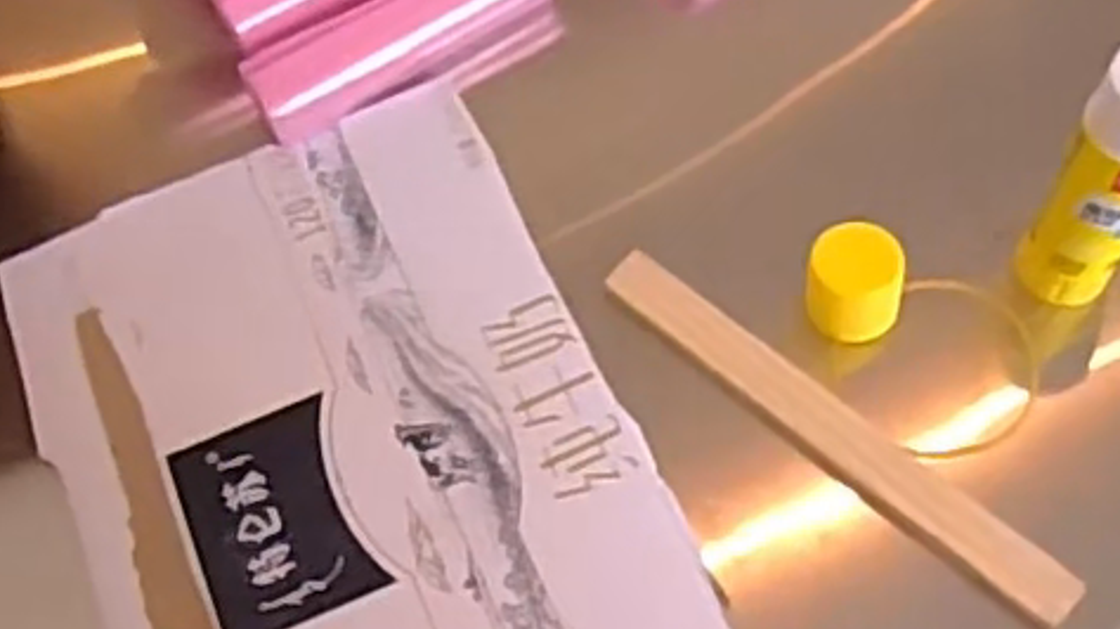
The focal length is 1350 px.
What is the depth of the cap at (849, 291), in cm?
43.6
